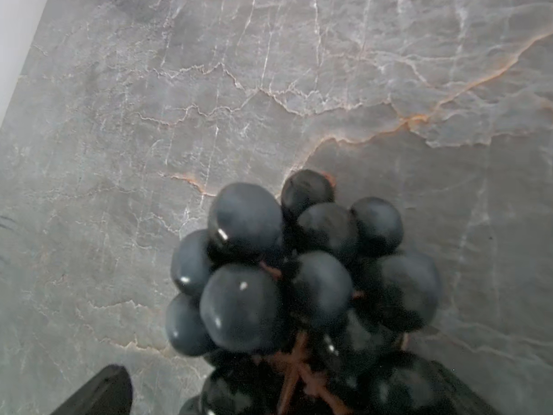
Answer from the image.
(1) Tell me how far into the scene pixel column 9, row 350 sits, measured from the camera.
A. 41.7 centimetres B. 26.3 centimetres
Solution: B
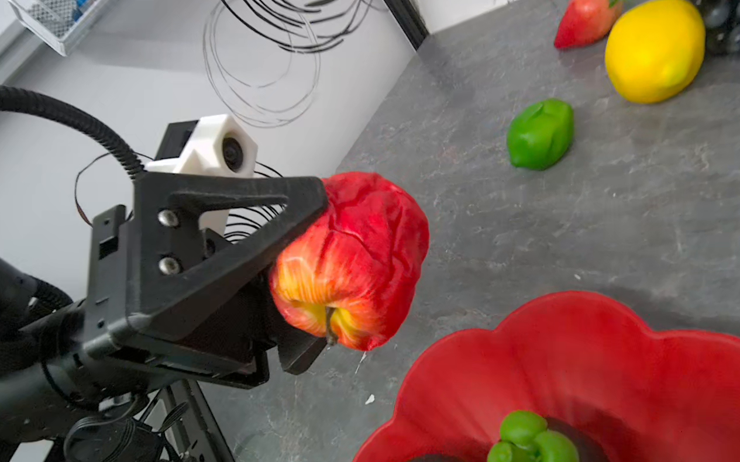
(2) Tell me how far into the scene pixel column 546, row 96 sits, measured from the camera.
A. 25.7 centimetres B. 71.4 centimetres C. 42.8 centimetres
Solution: C
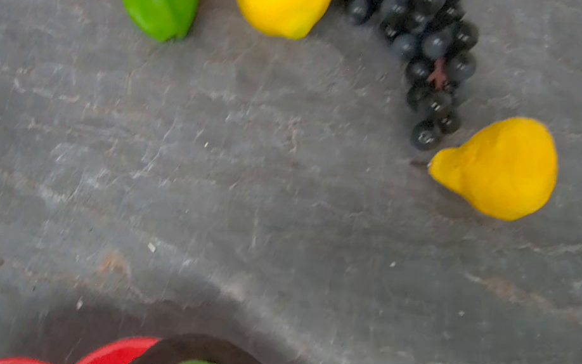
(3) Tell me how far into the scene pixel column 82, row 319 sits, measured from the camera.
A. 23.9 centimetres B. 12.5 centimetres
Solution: A
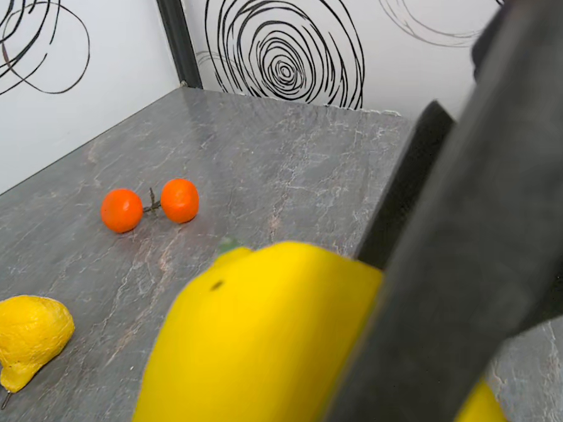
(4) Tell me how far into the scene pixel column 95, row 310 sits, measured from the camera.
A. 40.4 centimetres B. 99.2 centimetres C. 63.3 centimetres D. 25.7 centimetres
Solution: A
